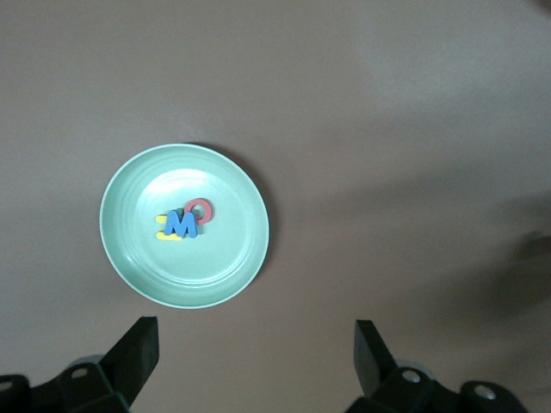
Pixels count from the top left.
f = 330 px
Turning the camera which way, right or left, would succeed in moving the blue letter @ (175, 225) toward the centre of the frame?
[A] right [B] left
[B] left

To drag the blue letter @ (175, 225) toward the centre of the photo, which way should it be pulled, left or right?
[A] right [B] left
[A] right

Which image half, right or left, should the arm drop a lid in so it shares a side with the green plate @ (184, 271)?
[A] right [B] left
[B] left

